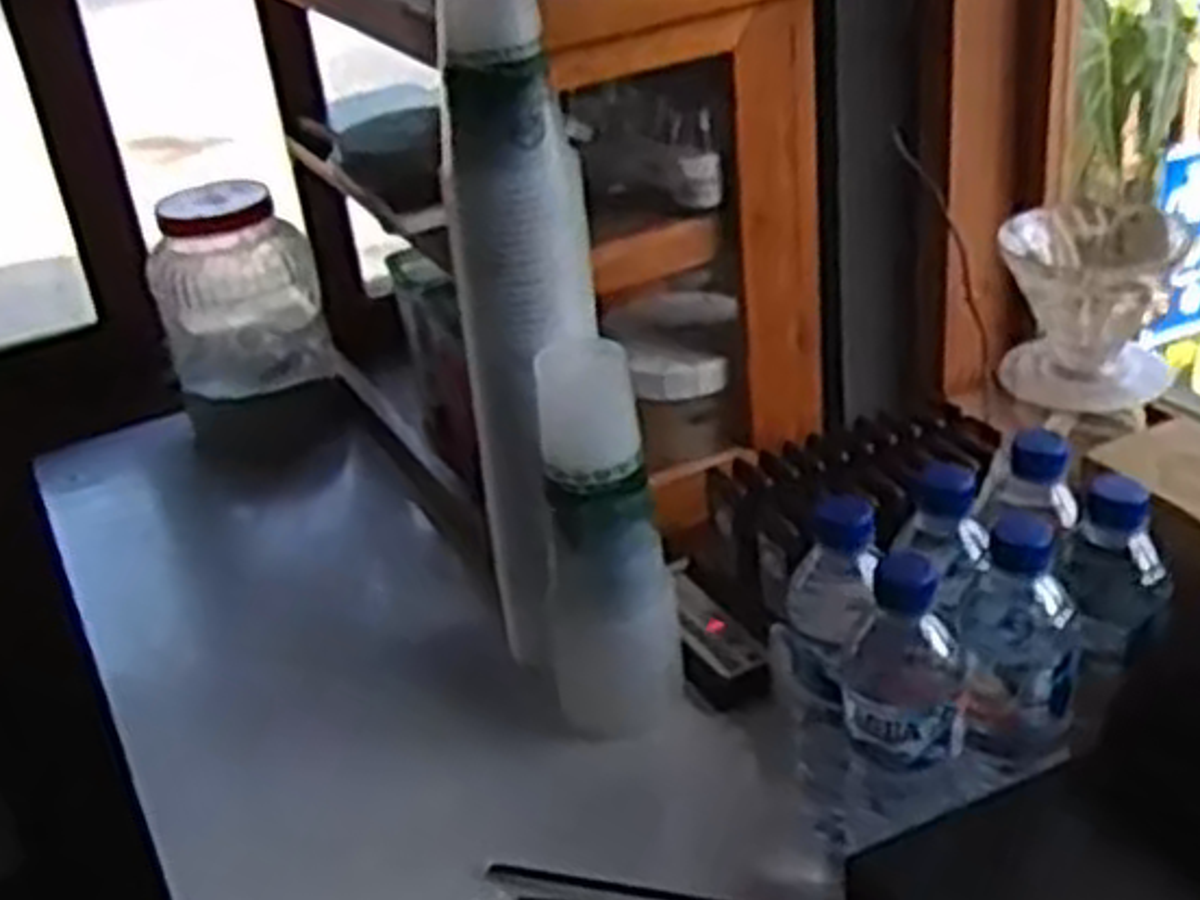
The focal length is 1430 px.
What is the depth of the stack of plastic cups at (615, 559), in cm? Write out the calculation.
Edges: (597, 334), (620, 738)
Actual size ≈ 26.8 cm
Apparent size = sqrt((620 - 597)^2 + (738 - 334)^2) = 405 px
Depth = focal length * actual size / apparent size = 1430 * 26.8 / 405 = 94.6 cm
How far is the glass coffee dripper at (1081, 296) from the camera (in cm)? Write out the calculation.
Edges: (1089, 200), (1089, 416)
Actual size ≈ 13.8 cm
Apparent size = 416 - 200 = 216 px
Depth = focal length * actual size / apparent size = 1430 * 13.8 / 216 = 91.4 cm
